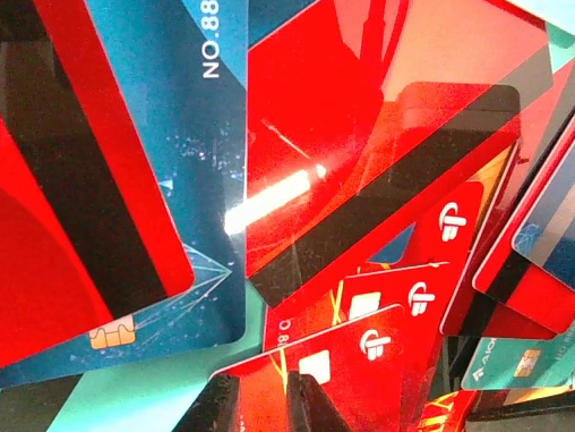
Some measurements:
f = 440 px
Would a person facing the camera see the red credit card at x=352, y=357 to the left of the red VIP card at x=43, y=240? yes
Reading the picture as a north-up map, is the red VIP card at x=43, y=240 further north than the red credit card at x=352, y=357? yes
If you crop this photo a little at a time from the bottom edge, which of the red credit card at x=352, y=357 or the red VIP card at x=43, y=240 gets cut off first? the red credit card
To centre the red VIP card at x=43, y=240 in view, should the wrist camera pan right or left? left
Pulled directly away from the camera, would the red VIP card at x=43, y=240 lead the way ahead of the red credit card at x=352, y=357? no
